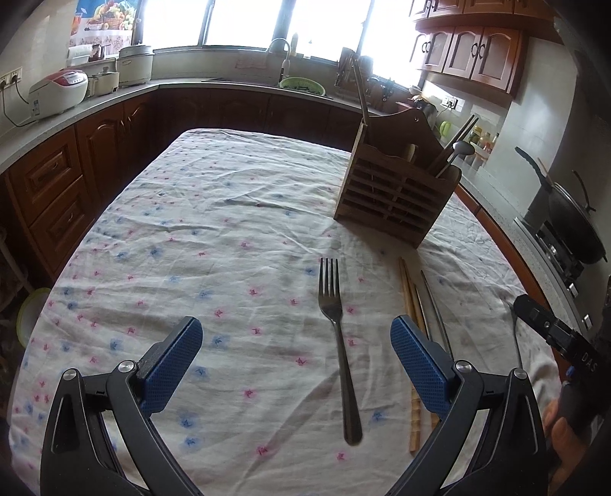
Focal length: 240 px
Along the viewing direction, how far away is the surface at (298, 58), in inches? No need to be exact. roughly 53 in
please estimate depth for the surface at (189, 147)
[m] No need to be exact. roughly 0.42 m
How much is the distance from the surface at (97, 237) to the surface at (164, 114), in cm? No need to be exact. roughly 137 cm
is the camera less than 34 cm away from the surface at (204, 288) yes
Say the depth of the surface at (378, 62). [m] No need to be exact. roughly 1.46 m
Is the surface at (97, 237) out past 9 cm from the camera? yes
